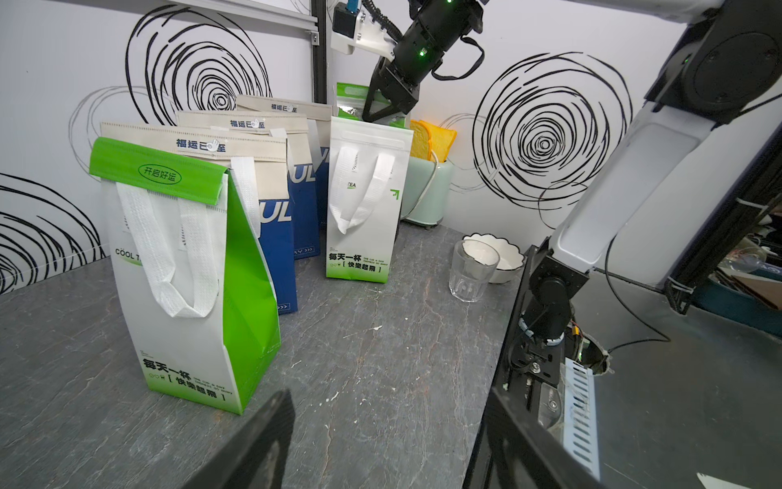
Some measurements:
Measure longest side of the bag at (370, 148).
A) 26.4 centimeters
B) 66.0 centimeters
C) 41.8 centimeters
D) 16.7 centimeters
A)

How wide does the hand have to open to take the bag at (370, 148)?
A) 11.9 centimeters
B) 19.3 centimeters
C) 7.4 centimeters
D) 31.1 centimeters
A)

Range to the white scalloped bowl?
A) 33.9 centimeters
B) 11.1 centimeters
C) 19.4 centimeters
D) 59.2 centimeters
D)

